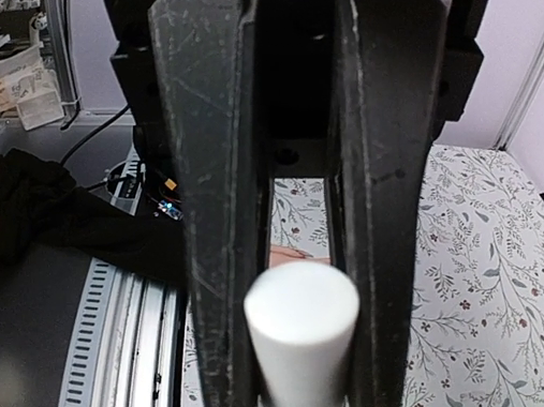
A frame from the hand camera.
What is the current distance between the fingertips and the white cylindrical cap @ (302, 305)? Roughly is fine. 6 centimetres
